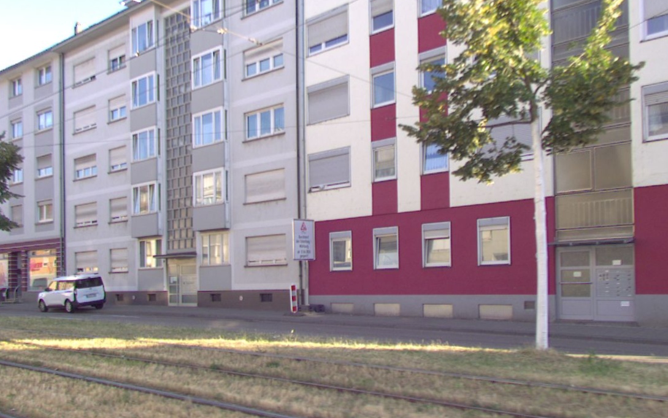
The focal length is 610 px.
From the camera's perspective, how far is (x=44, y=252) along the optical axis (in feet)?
135

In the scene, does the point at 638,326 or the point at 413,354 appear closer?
the point at 413,354

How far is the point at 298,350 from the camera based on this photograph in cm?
1029

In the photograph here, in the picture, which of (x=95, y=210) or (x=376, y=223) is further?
(x=95, y=210)

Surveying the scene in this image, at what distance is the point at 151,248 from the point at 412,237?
1722cm

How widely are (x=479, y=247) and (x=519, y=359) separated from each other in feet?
37.3

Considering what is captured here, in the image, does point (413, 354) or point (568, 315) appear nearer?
point (413, 354)

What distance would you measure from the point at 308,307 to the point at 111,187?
1640 cm

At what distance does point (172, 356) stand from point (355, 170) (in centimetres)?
1535

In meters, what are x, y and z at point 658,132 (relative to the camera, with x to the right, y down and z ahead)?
(8.88, -2.00, 17.27)

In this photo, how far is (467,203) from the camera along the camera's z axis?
2073 cm

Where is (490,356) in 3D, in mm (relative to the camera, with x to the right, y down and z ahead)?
(2466, 2267, 9530)

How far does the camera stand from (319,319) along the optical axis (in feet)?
69.3

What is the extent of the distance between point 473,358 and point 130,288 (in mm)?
26846

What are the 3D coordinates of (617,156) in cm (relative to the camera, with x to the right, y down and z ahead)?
(1076, -190, 2386)

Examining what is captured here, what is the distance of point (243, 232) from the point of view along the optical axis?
90.4 feet

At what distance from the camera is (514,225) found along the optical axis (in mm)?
19606

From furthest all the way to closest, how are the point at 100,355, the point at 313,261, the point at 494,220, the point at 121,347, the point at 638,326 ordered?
the point at 313,261 → the point at 494,220 → the point at 638,326 → the point at 121,347 → the point at 100,355

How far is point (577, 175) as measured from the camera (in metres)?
20.8

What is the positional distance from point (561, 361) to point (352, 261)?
49.3 ft

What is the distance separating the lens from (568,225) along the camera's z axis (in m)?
18.7

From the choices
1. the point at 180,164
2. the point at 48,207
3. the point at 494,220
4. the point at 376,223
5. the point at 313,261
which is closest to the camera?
the point at 494,220

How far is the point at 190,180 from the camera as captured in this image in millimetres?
30248
